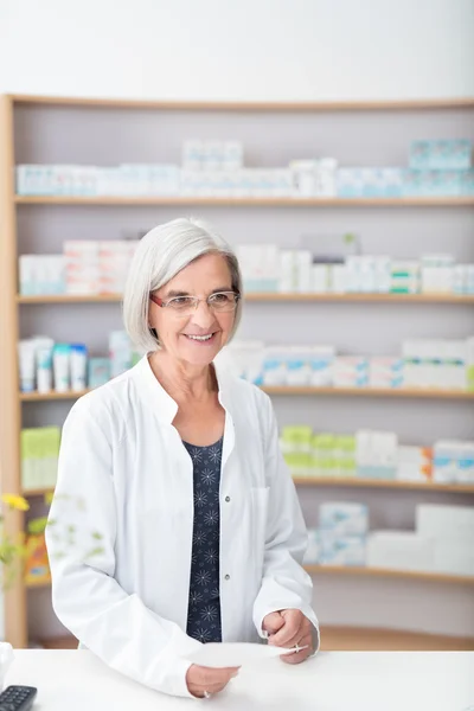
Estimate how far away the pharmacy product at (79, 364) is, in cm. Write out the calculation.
Endpoints: (78, 343), (78, 391)
Real span: about 24.2 cm
Apparent span = 391 - 343 = 48 px
Focal length: about 800 px
Distance = focal length * real span / apparent span = 800 * 24.2 / 48 = 403.3 cm
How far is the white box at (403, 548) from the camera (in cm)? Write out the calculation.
Endpoints: (366, 549), (432, 553)
Real span: about 34.5 cm
Apparent span = sqrt((432 - 366)^2 + (553 - 549)^2) = 66 px
Distance = focal length * real span / apparent span = 800 * 34.5 / 66 = 418.2 cm
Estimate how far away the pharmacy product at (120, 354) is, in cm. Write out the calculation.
Endpoints: (118, 330), (121, 374)
Real span: about 22.4 cm
Apparent span = sqrt((121 - 118)^2 + (374 - 330)^2) = 44 px
Distance = focal length * real span / apparent span = 800 * 22.4 / 44 = 407.3 cm
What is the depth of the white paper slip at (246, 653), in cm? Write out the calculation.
Endpoints: (194, 654), (295, 653)
Real span: about 19.5 cm
Apparent span = sqrt((295 - 194)^2 + (654 - 653)^2) = 101 px
Distance = focal length * real span / apparent span = 800 * 19.5 / 101 = 154.5 cm
